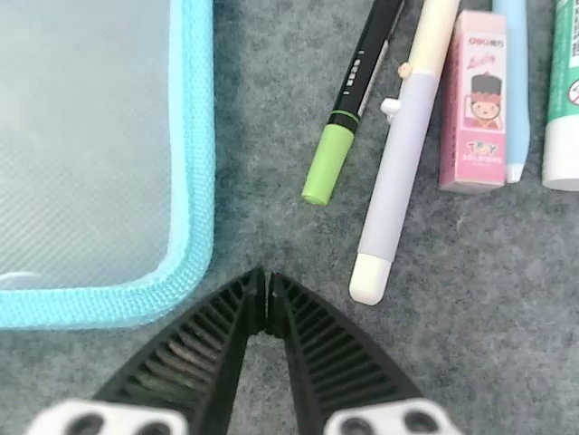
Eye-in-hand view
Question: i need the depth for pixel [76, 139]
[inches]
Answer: 5.4 in

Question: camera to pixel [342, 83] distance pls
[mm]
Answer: 138 mm

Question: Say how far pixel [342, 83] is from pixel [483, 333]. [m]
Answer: 0.099 m

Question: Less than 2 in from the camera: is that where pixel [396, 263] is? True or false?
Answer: false

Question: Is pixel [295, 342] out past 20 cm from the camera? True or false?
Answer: false

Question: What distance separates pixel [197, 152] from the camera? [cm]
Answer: 12.8 cm

